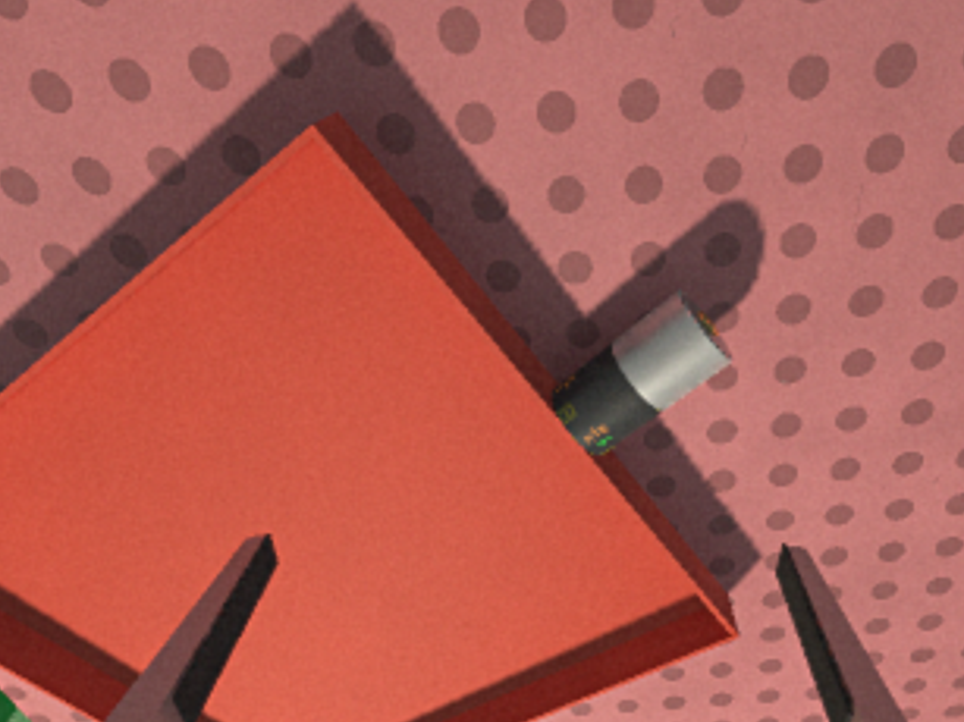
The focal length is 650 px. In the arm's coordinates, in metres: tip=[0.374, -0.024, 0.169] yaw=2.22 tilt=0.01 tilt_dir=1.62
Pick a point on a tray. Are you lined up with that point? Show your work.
Tray: at (324, 450)
Where the gripper would land: (540, 315)
Error right in the image ≈ -0.074 m
Error up in the image ≈ -0.050 m
Image right, in the arm's axes = (cos(yaw), sin(yaw)) = (cos(2.22), sin(2.22)) = (-0.605, 0.797)
Image up, in the arm's axes = (-sin(yaw), cos(yaw)) = (-0.797, -0.605)
Move = error right * image right + error up * image up = -0.074 * (-0.605, 0.797) + (-0.050) * (-0.797, -0.605) = (0.085, -0.029) m
Goal = tip + move = (0.374, -0.024) + (0.085, -0.029) = (0.459, -0.053) m
Length of the move = sqrt(0.085^2 + (-0.029)^2) = 0.090 m
Lined up (within 0.02 m)? 0.090 >= 0.02, so no
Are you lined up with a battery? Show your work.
Battery: at (642, 375)
Where the gripper would land: (540, 315)
Error right in the image ≈ 0.030 m
Error up in the image ≈ -0.007 m
Image right, in the arm's axes = (cos(yaw), sin(yaw)) = (cos(2.22), sin(2.22)) = (-0.605, 0.797)
Image up, in the arm's axes = (-sin(yaw), cos(yaw)) = (-0.797, -0.605)
Move = error right * image right + error up * image up = 0.030 * (-0.605, 0.797) + (-0.007) * (-0.797, -0.605) = (-0.013, 0.028) m
Goal = tip + move = (0.374, -0.024) + (-0.013, 0.028) = (0.361, 0.004) m
Length of the move = sqrt((-0.013)^2 + 0.028^2) = 0.031 m
Lined up (within 0.02 m)? 0.031 >= 0.02, so no
